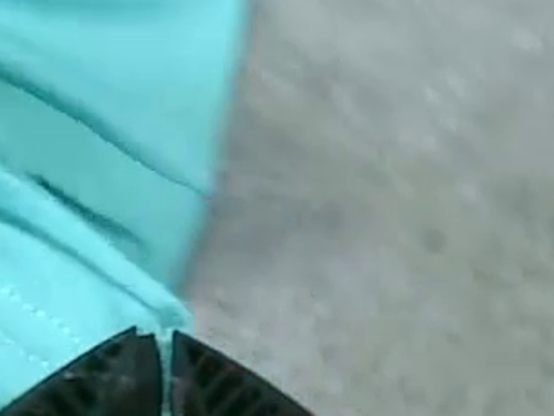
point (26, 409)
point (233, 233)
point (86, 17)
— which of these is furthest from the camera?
point (233, 233)

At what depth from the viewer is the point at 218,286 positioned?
269 millimetres

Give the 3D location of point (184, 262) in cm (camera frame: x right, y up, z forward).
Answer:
(-3.0, -1.7, 26.2)

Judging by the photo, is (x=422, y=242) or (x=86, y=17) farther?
(x=422, y=242)

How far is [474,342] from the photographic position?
0.304 metres

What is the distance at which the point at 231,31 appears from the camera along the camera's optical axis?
253 millimetres

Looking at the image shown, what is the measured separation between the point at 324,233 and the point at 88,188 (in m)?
0.083

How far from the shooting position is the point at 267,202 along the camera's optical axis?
0.269 m

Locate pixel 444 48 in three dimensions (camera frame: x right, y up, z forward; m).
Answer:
(0.054, 0.052, 0.277)

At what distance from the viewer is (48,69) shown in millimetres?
231

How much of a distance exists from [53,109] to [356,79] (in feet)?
0.319

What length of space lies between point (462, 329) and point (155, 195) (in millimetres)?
127

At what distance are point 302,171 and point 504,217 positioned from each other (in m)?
0.077

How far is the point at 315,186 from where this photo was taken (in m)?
0.274

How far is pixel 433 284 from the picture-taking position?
0.294 meters

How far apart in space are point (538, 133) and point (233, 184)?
0.110 metres

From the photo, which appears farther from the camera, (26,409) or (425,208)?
(425,208)

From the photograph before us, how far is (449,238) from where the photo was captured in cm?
29.3

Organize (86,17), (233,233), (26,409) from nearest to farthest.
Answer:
(26,409), (86,17), (233,233)

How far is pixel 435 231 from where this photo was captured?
11.43 inches

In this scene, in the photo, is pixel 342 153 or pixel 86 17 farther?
pixel 342 153

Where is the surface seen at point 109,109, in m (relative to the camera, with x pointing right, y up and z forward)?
(-0.049, 0.029, 0.238)

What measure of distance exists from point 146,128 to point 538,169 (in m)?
0.141
